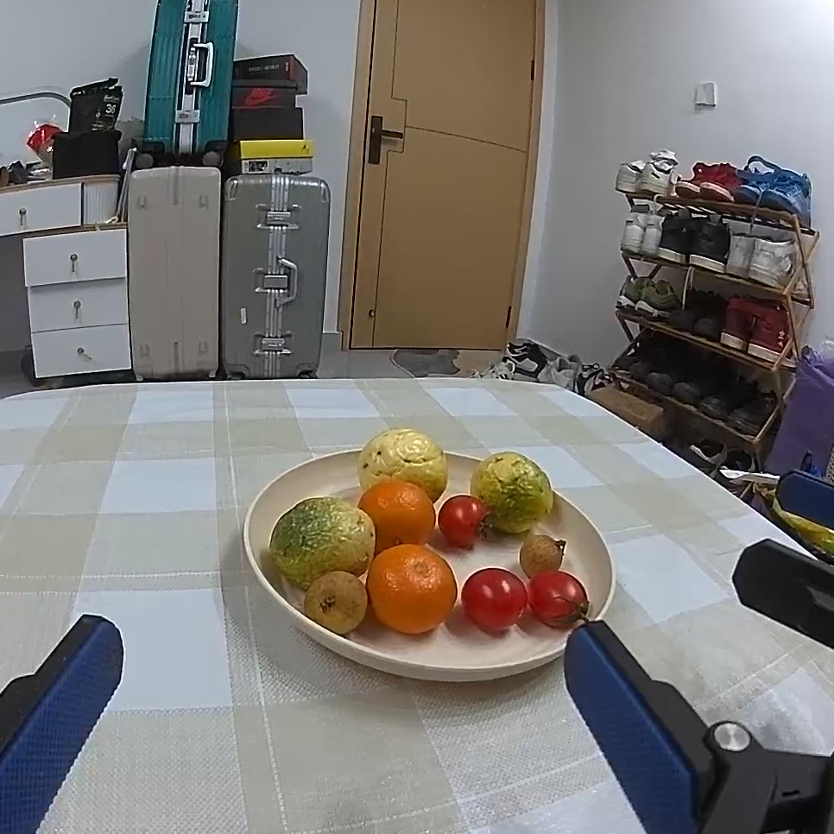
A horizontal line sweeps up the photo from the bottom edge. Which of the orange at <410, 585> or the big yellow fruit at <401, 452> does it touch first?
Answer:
The orange.
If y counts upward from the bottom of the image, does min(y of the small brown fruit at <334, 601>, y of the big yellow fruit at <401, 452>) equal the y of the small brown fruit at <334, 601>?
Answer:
Yes.
